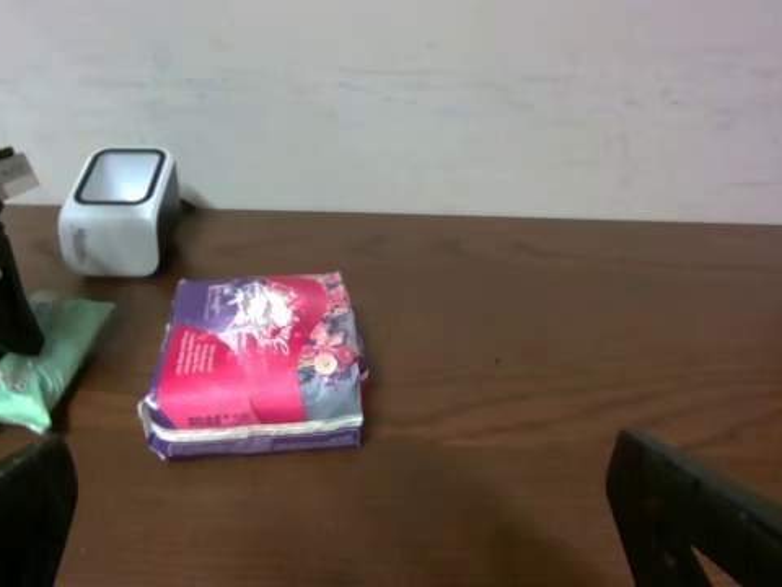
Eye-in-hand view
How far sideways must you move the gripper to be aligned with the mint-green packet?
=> I'd say 0.193 m left.
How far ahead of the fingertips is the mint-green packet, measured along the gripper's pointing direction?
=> The mint-green packet: 0.183 m.
